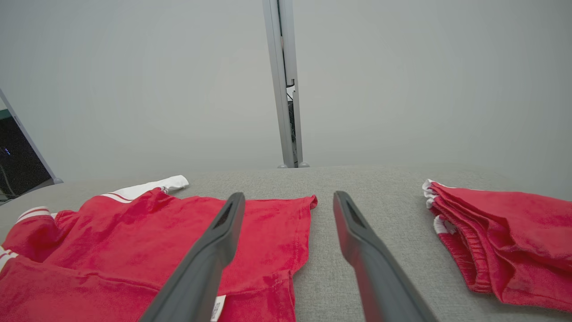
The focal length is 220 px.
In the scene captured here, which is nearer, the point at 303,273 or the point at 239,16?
the point at 303,273

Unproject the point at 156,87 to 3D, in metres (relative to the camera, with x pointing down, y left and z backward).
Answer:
(-0.286, 0.403, -0.685)

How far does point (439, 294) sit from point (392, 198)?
0.487ft

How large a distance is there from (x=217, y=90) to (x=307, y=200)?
1.755 ft

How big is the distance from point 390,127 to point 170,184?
0.613 metres

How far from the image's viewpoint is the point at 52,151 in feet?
2.781

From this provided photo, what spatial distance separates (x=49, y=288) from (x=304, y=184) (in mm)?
327

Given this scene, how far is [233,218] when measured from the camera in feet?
0.291

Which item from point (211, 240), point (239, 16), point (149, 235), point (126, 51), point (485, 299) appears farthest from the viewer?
point (126, 51)

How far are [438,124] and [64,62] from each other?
1.185 metres

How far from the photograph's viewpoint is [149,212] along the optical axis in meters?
0.330

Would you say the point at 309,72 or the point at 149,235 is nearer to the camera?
the point at 149,235

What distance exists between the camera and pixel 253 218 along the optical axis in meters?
0.290

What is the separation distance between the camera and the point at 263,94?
0.660m

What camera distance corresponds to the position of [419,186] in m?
0.342

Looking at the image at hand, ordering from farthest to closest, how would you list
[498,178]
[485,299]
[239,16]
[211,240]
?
[239,16]
[498,178]
[485,299]
[211,240]

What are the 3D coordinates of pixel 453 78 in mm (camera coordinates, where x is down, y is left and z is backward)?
(-269, -454, -580)

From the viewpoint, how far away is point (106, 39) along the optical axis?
0.632 meters

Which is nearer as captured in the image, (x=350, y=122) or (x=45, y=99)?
(x=350, y=122)

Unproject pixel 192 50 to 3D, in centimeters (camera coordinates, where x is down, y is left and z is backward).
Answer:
(-36.7, 26.4, -62.4)

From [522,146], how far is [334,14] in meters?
0.677

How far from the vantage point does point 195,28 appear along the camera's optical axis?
59.8 cm

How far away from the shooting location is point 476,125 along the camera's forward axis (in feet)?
2.053
